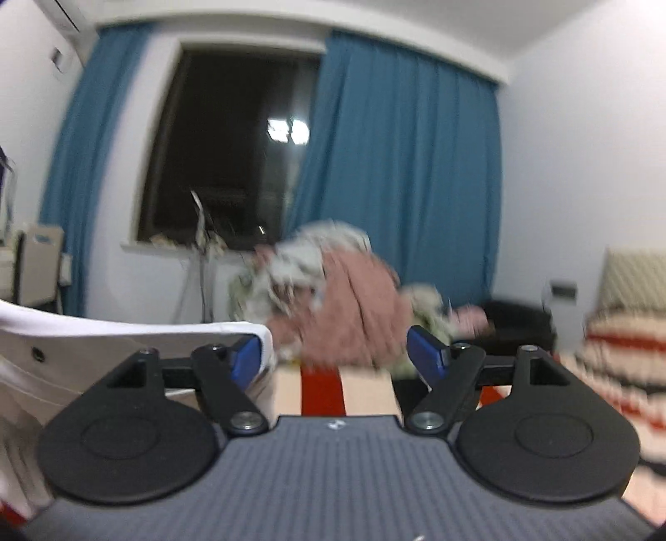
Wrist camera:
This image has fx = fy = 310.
Query: What depth does the camera see the surface at (560,195) at? Round it. Use a full sentence.
Result: The distance from the camera to the surface at (560,195) is 143 centimetres.
Query: camera to the surface at (183,119) distance pls
Round it. Use a full sentence.
Result: The distance between the lens and the surface at (183,119) is 175 centimetres.
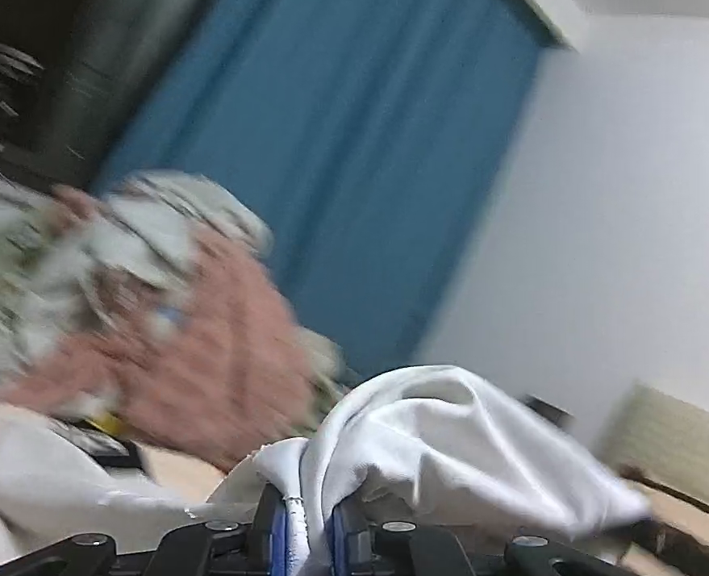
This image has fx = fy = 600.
Query: What depth does the camera see the surface at (6,71) at? Round it. Use a full sentence.
Result: The distance from the camera to the surface at (6,71) is 151 centimetres.
Query: camera to the surface at (419,214) distance pls
Round it. Use a full sentence.
Result: The distance between the lens and the surface at (419,214) is 231 centimetres.
